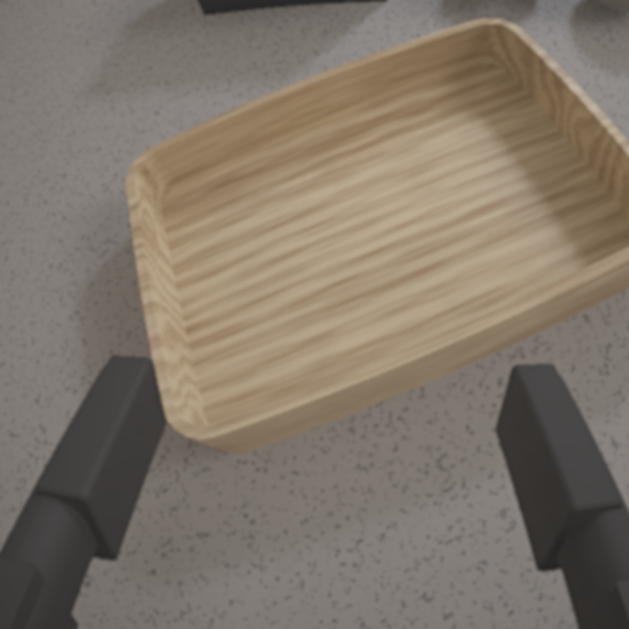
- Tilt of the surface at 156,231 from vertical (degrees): 1°
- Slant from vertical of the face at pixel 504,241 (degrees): 90°
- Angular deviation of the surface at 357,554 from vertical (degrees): 90°
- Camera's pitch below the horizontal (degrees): 64°
